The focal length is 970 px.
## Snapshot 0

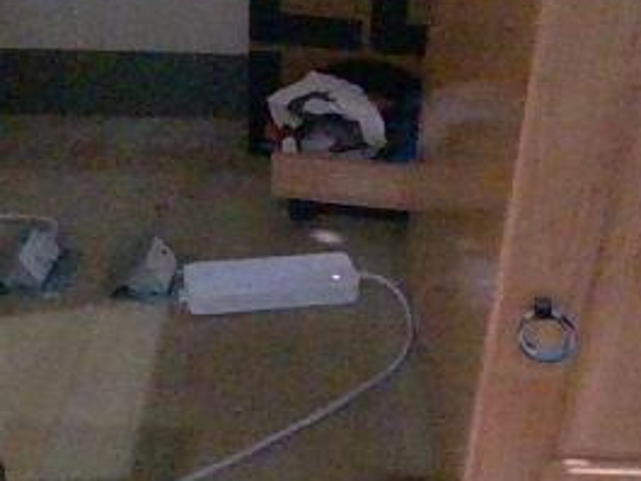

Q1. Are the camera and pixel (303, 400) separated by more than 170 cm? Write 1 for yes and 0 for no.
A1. 0

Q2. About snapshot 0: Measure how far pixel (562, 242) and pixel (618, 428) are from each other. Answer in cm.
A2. about 17.7 cm

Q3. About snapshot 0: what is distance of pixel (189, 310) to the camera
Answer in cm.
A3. about 109.3 cm

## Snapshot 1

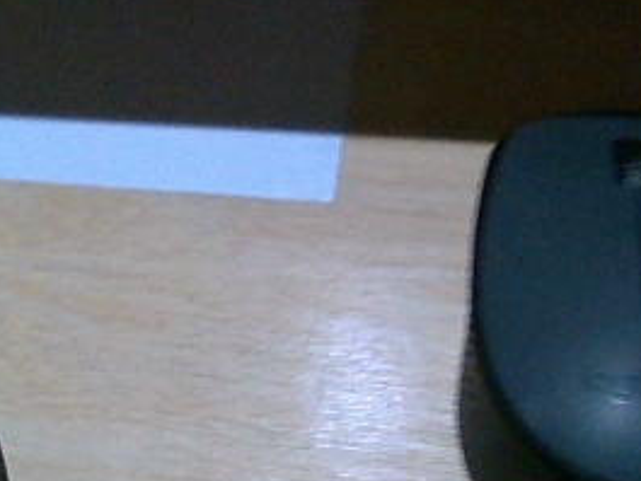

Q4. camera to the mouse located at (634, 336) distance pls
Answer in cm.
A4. about 16.1 cm

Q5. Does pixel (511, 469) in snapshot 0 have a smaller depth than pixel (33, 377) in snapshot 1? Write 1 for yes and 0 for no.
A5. 0

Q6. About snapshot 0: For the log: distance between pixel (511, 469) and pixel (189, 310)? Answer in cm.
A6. about 45.4 cm

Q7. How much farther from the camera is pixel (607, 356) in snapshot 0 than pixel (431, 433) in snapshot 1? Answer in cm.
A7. 52.7 cm

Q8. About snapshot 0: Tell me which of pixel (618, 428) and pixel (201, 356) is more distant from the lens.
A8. pixel (201, 356)

